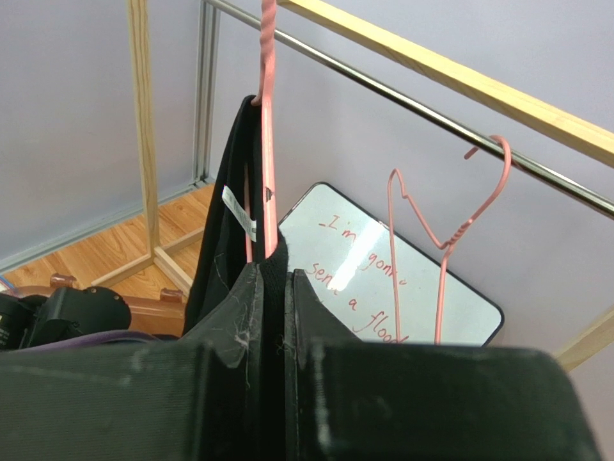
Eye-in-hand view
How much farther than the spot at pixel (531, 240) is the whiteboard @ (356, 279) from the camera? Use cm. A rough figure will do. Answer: roughly 13 cm
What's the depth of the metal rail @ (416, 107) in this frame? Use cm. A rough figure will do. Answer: roughly 33 cm
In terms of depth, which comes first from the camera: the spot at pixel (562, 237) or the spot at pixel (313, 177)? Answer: the spot at pixel (562, 237)
